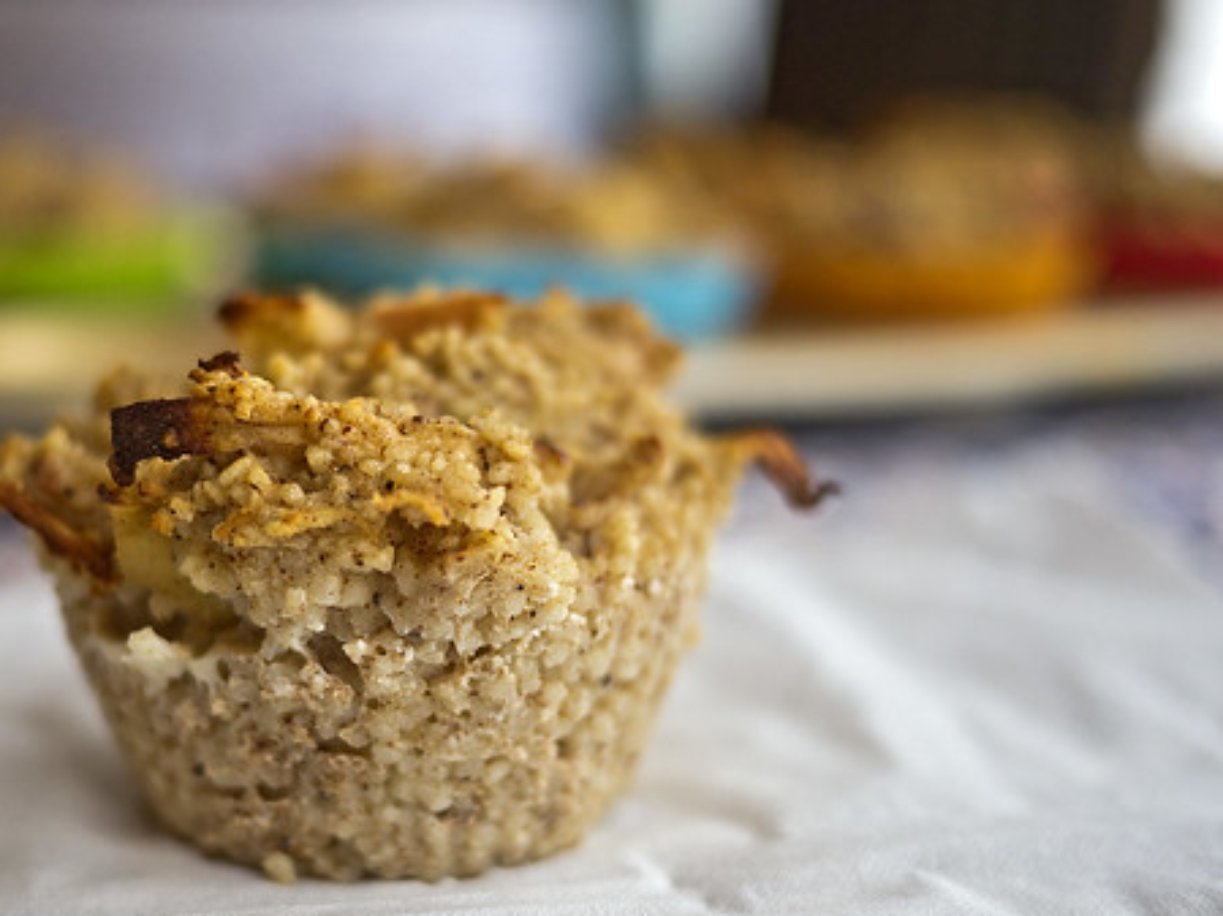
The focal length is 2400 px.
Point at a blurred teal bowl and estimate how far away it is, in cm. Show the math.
Pixel: (515, 273)
Opposite edges: (259, 251), (754, 294)
Size in the image = sqrt((754 - 259)**2 + (294 - 251)**2) = 497 px
True size ~ 8.3 cm
Distance from the camera = focal length * true size / size in the image = 2400 * 8.3 / 497 = 40.1 cm
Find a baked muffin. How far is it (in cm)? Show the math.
Pixel: (390, 577)
Opposite edges: (72, 626), (822, 487)
Size in the image = sqrt((822 - 72)**2 + (626 - 487)**2) = 763 px
True size ~ 7.0 cm
Distance from the camera = focal length * true size / size in the image = 2400 * 7.0 / 763 = 22.0 cm
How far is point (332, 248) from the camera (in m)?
0.417
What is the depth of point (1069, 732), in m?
0.252
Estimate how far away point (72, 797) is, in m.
0.238
